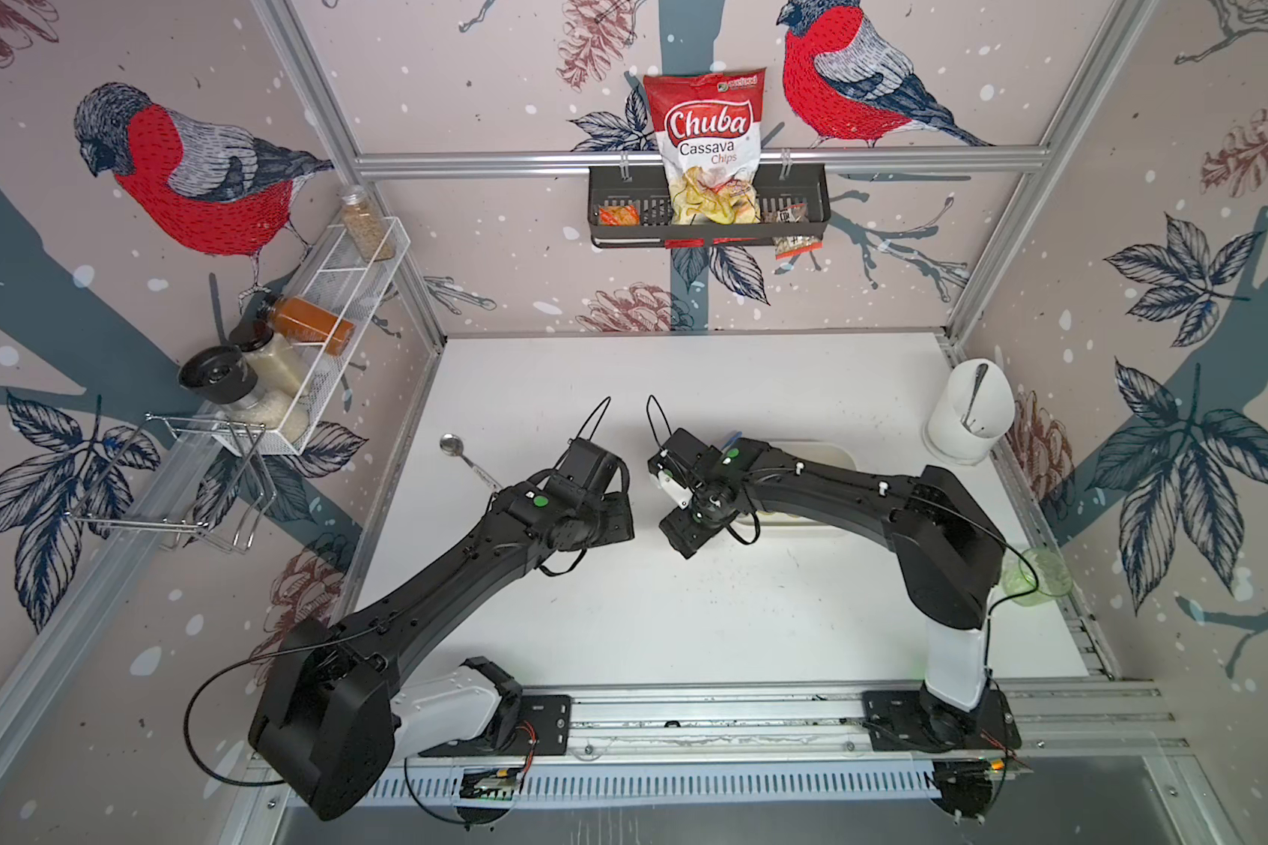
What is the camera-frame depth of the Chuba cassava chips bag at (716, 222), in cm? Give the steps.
Edge pixels: (672, 225), (760, 219)
Actual size ≈ 14.5 cm
Size in the image = √((760 - 672)² + (225 - 219)²) = 88 px
Focal length ≈ 540 px
Depth = focal length × actual size / size in the image = 540 × 14.5 / 88 = 89.0 cm
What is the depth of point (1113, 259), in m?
0.83
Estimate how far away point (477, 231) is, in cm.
108.5
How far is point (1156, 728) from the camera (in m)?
0.74
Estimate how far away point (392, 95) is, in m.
0.89
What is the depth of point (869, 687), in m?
0.77
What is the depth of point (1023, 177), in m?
0.98
